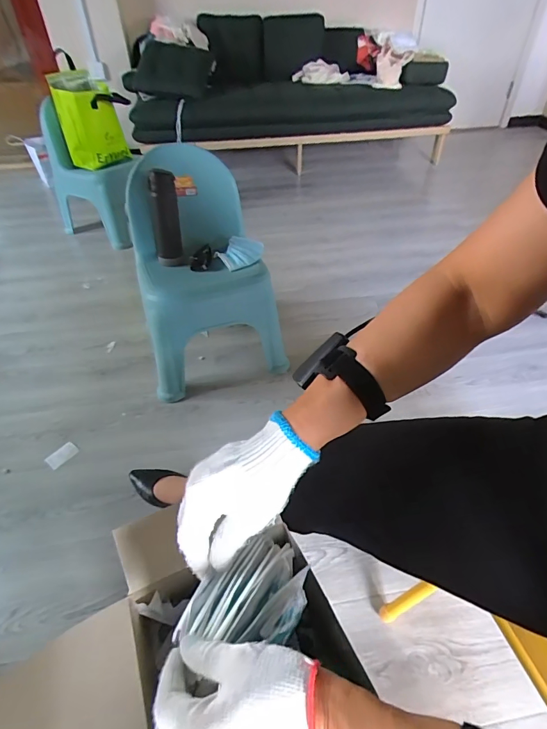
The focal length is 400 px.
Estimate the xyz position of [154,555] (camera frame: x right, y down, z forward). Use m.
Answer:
(-0.137, 0.219, 0.454)

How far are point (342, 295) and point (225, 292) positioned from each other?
2.285 ft

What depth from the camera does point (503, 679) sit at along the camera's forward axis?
0.653m

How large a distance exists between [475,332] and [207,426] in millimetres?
801

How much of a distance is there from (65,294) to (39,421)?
0.727 m

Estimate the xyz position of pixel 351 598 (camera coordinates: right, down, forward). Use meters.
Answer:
(0.149, 0.446, 0.753)

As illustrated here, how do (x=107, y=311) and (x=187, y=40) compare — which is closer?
(x=107, y=311)

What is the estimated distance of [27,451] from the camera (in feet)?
3.357

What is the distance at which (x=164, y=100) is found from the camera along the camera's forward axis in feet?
7.372

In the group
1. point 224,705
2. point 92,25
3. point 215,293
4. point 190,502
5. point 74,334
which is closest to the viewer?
point 224,705

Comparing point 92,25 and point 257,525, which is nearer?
point 257,525

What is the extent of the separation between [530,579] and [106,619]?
41.9cm

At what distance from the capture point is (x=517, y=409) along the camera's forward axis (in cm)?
115.2

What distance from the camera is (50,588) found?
0.776 meters

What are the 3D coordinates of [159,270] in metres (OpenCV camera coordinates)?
(-0.312, -0.258, 1.080)

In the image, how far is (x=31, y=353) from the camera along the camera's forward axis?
1.307m

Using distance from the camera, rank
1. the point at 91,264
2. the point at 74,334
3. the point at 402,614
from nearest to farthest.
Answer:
the point at 402,614 < the point at 74,334 < the point at 91,264

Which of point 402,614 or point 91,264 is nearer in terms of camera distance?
point 402,614

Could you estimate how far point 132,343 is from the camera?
1.344 m

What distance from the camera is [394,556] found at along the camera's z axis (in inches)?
16.06

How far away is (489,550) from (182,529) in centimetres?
27.8

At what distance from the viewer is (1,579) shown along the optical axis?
0.794 meters

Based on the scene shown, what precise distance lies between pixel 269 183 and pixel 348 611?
254.1cm
